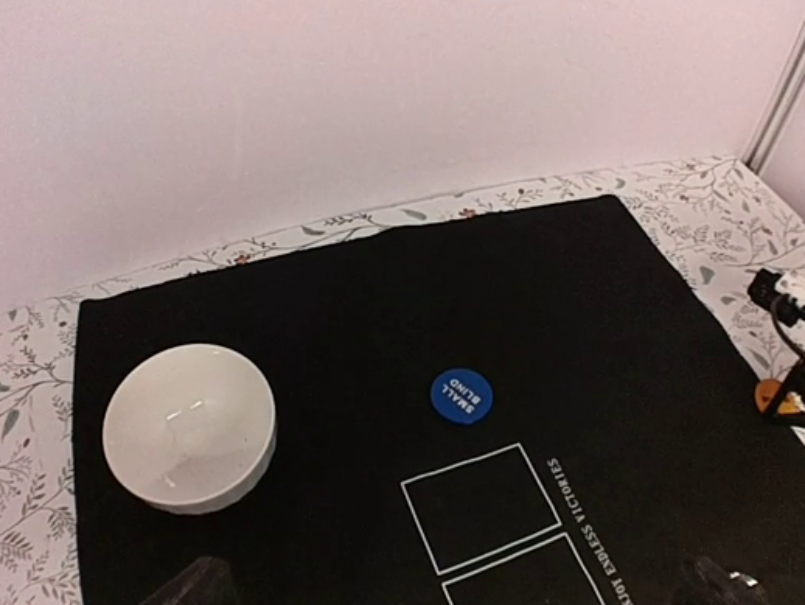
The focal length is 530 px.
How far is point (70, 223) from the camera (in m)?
0.387
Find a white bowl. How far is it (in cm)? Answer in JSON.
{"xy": [191, 417], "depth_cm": 34.2}
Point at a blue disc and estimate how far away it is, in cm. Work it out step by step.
Pixel: (460, 391)
Edges: (431, 396), (491, 396)
Size in pixels = 491 - 431 = 60 px
Actual size: about 4.7 cm
Distance from the camera = focal length * actual size / size in pixels = 530 * 4.7 / 60 = 41.5 cm
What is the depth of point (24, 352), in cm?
38.1
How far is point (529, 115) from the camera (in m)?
0.531
